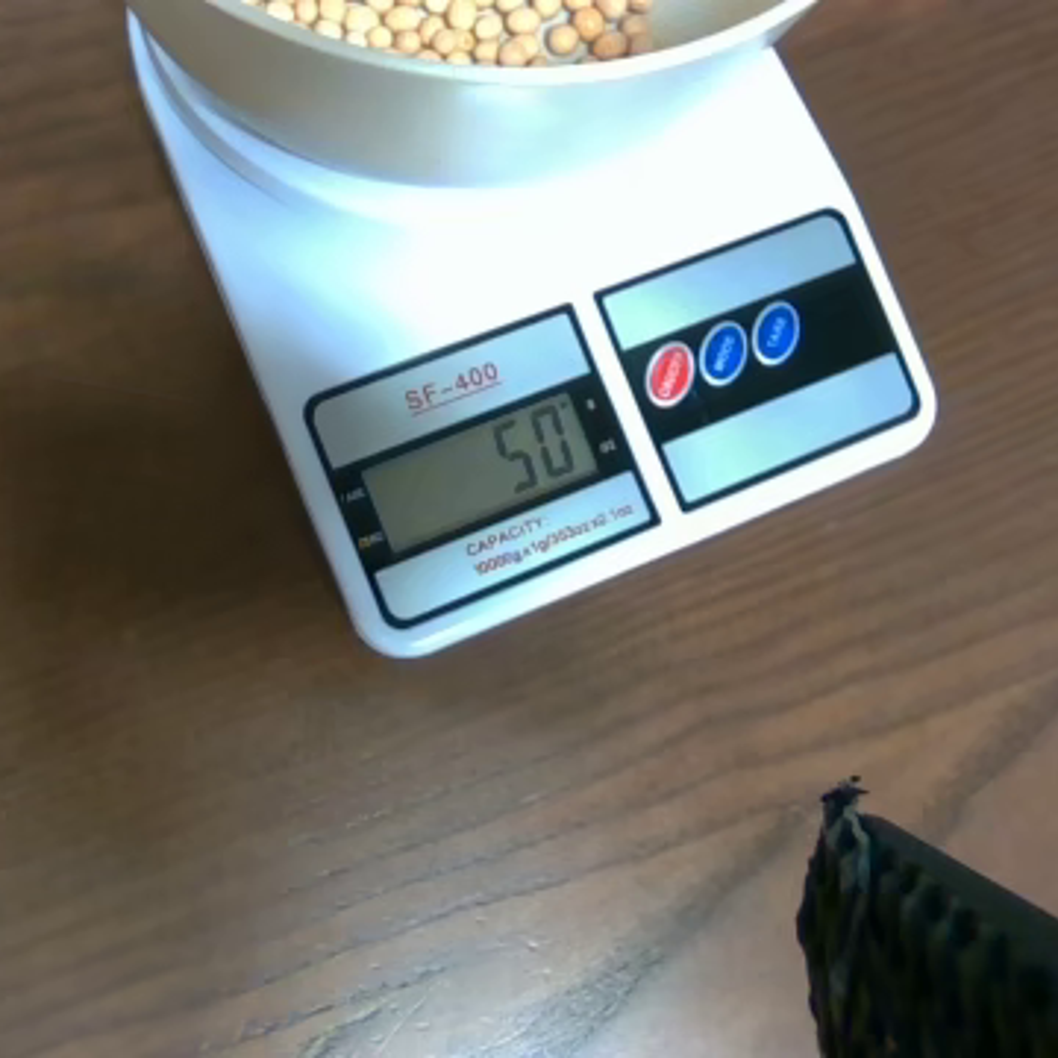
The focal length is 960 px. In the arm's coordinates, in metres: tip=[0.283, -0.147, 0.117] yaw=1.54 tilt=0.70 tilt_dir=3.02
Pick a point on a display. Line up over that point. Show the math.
Display: at (515, 456)
Going straight down, the gripper lands at: (343, 808)
Gap right in the picture ≈ 0.037 m
Gap up in the picture ≈ 0.078 m
Picture right, in the arm's axes = (cos(yaw), sin(yaw)) = (cos(1.54), sin(1.54)) = (0.031, 1.000)
Picture up, in the arm's axes = (-sin(yaw), cos(yaw)) = (-1.000, 0.031)
Move = gap right × picture right + gap up × picture up = 0.037 × (0.031, 1.000) + 0.078 × (-1.000, 0.031) = (-0.077, 0.039) m
New position = tip + move = (0.283, -0.147) + (-0.077, 0.039) = (0.206, -0.108) m
Distance to move = √((-0.077)² + 0.039²) = 0.086 m
Lined up before moving (within 0.02 m)? 0.086 ≥ 0.02, so no
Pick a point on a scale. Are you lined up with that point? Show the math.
Scale: at (589, 362)
Going straight down, the gripper lands at: (343, 808)
Gap right in the picture ≈ 0.053 m
Gap up in the picture ≈ 0.101 m
Picture right, in the arm's axes = (cos(yaw), sin(yaw)) = (cos(1.54), sin(1.54)) = (0.031, 1.000)
Picture up, in the arm's axes = (-sin(yaw), cos(yaw)) = (-1.000, 0.031)
Move = gap right × picture right + gap up × picture up = 0.053 × (0.031, 1.000) + 0.101 × (-1.000, 0.031) = (-0.099, 0.056) m
New position = tip + move = (0.283, -0.147) + (-0.099, 0.056) = (0.184, -0.091) m
Distance to move = √((-0.099)² + 0.056²) = 0.114 m
Lined up (within 0.02 m)? 0.114 ≥ 0.02, so no
